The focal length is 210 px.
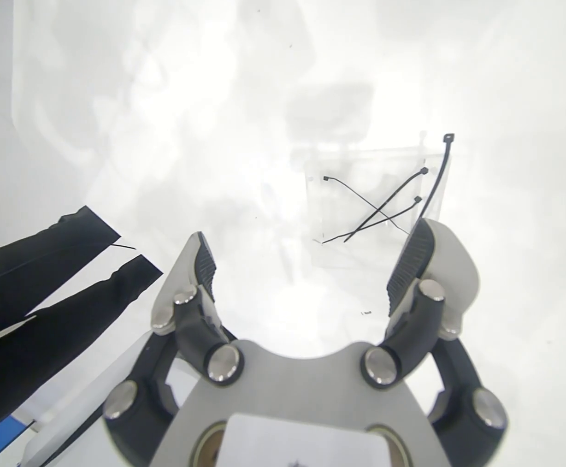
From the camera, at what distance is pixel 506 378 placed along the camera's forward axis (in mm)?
213

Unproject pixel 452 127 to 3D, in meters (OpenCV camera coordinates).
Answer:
(0.125, -0.078, 0.133)

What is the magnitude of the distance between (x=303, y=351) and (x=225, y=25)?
0.37 meters

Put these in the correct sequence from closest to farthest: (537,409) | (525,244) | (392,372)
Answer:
(392,372) → (525,244) → (537,409)

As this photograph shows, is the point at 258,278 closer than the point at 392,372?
No

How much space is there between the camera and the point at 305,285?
0.822 feet

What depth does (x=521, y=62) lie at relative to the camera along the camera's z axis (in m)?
0.11

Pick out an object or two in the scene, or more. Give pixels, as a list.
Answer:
- shallow clear box [332,254]

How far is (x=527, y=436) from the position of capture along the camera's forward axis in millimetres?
240

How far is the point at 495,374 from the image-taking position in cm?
21.5

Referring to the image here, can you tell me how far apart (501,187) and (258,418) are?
0.21 metres

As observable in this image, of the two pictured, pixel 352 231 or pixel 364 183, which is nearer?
pixel 364 183

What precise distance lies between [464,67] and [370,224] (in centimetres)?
12.9

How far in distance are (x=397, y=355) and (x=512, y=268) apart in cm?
19.5

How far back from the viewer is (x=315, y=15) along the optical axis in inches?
5.23

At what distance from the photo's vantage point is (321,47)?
14.0cm

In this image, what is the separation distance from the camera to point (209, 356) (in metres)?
0.07

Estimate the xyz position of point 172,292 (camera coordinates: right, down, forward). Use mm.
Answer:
(-44, 24, 91)
